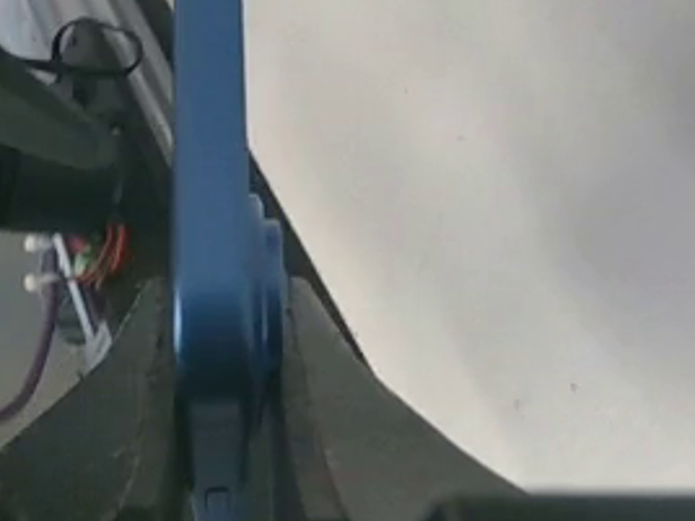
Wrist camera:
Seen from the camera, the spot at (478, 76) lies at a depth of 321 millimeters.
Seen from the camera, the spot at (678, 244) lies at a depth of 265 millimeters.
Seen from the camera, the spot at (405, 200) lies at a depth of 344 millimeters.
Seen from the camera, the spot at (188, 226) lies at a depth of 100 millimeters.
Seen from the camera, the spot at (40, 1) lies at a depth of 601 millimeters.
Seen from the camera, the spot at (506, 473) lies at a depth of 306 millimeters.
